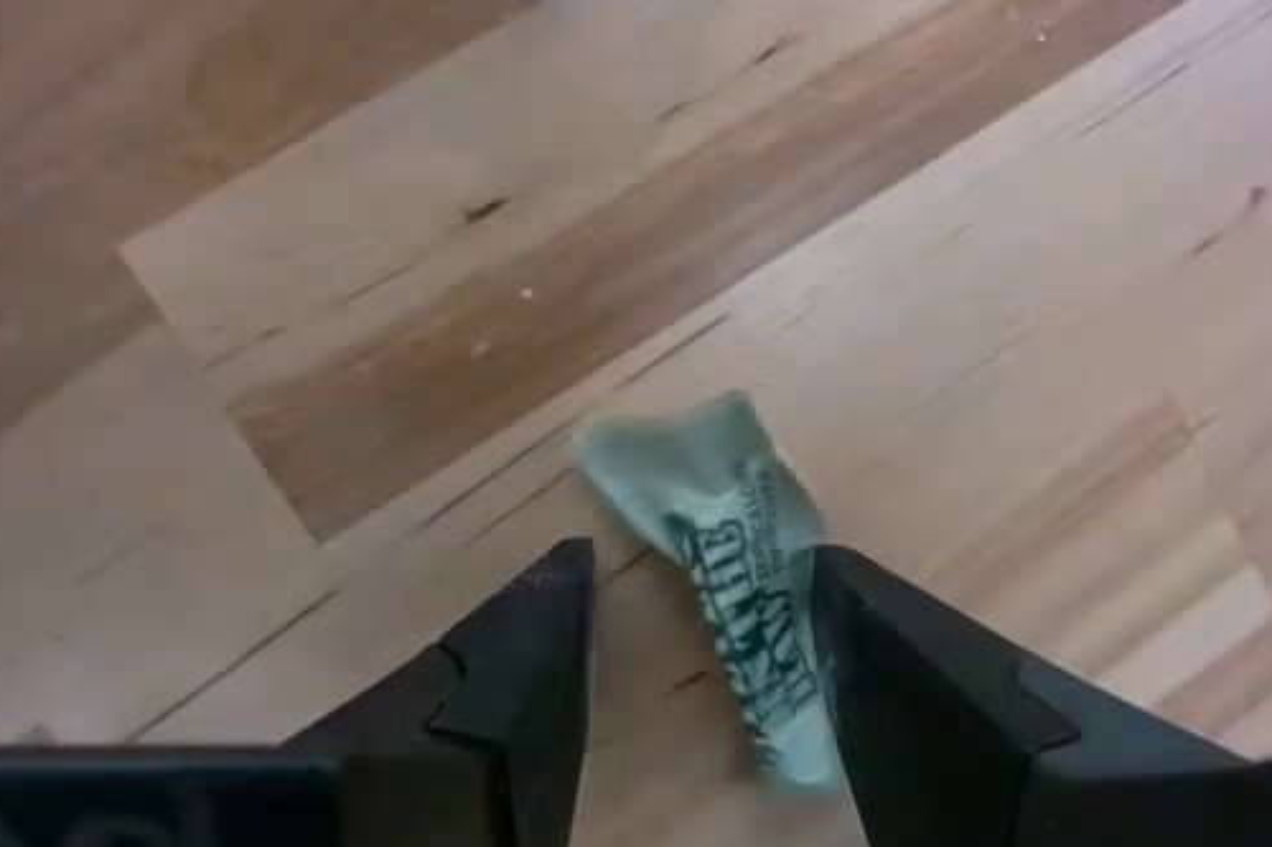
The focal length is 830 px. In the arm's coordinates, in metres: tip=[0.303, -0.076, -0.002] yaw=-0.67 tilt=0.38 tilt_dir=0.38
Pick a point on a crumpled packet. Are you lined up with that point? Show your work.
Crumpled packet: at (736, 578)
Where the gripper would land: (711, 585)
Gap right in the image ~ 0.004 m
Gap up in the image ~ 0.001 m
Image right, in the arm's axes = (cos(yaw), sin(yaw)) = (cos(-0.67), sin(-0.67)) = (0.784, -0.621)
Image up, in the arm's axes = (-sin(yaw), cos(yaw)) = (0.621, 0.784)
Move = gap right * image right + gap up * image up = 0.004 * (0.784, -0.621) + 0.001 * (0.621, 0.784) = (0.004, -0.002) m
Goal = tip + move = (0.303, -0.076) + (0.004, -0.002) = (0.307, -0.078) m
Length of the move = sqrt(0.004**2 + (-0.002)**2) = 0.004 m
Lined up (within 0.02 m)? 0.004 < 0.02, so yes
